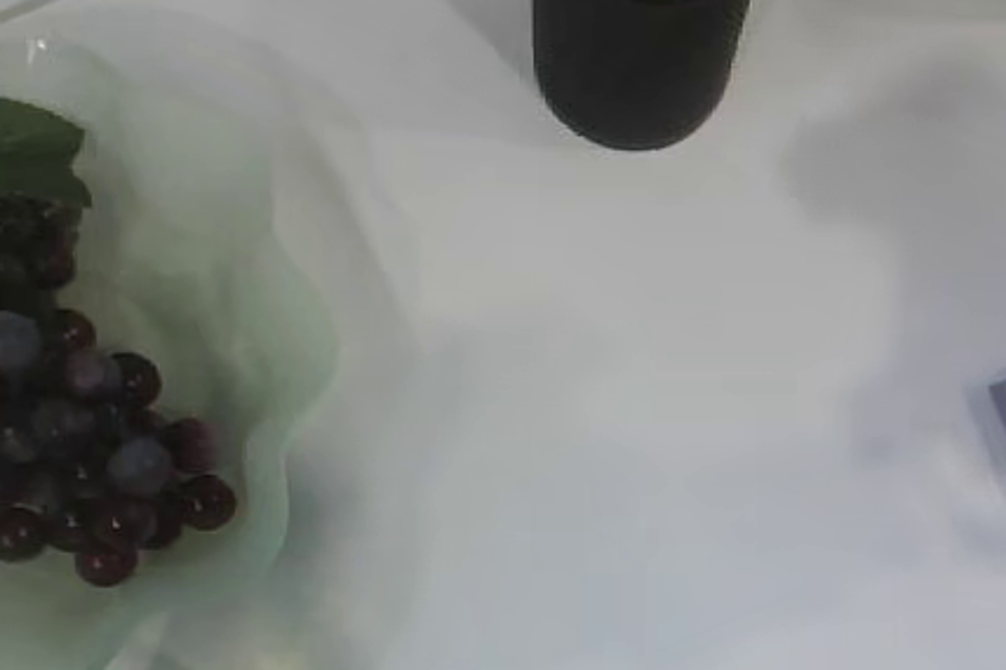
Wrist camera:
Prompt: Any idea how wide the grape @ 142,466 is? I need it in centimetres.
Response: 1.8 centimetres

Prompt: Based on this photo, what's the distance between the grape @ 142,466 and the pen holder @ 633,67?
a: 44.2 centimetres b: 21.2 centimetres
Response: b

